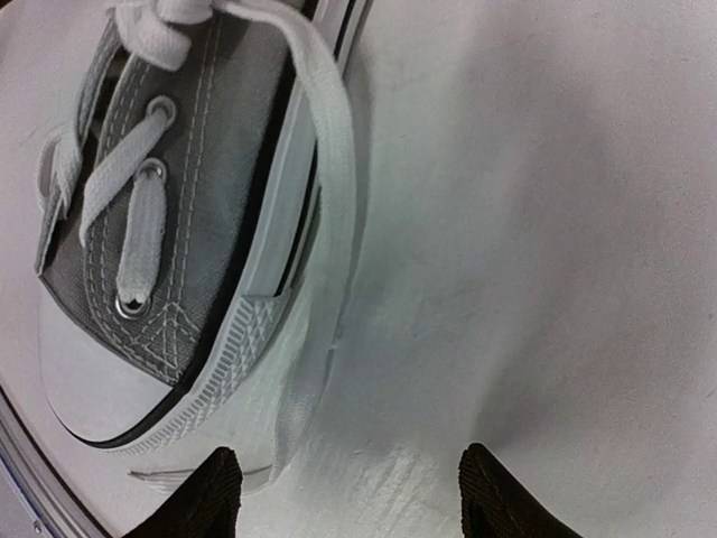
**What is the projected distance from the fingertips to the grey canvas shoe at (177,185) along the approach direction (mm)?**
24 millimeters

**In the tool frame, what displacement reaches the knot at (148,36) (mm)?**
left by 49 millimeters, up by 105 millimeters and forward by 26 millimeters

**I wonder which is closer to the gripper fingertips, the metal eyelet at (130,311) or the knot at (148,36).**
the metal eyelet

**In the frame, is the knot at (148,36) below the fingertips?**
no

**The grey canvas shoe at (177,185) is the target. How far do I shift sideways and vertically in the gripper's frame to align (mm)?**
left by 44 millimeters and up by 68 millimeters

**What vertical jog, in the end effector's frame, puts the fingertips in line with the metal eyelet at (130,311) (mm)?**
up by 39 millimeters

